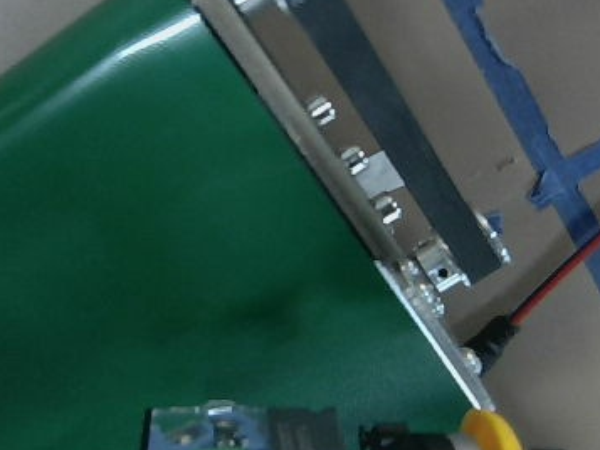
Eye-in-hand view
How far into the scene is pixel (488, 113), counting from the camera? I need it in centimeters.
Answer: 23.8 centimeters
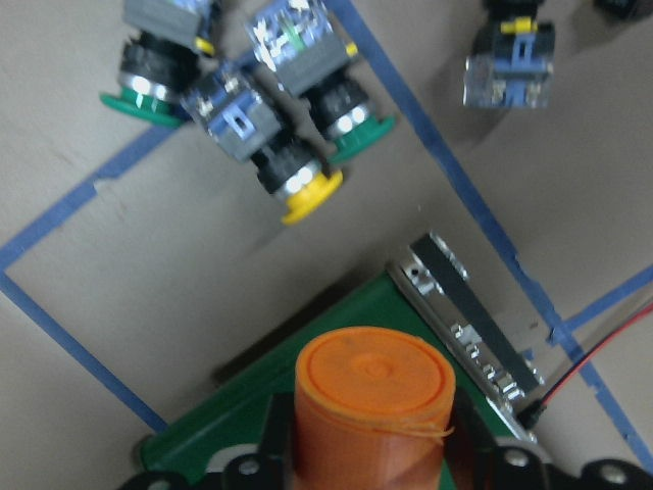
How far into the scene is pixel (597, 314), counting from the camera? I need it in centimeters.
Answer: 29.2 centimeters
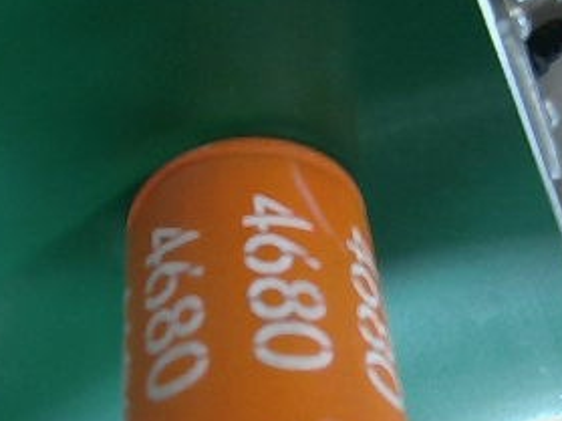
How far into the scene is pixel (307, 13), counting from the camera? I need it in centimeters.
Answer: 14.3 centimeters
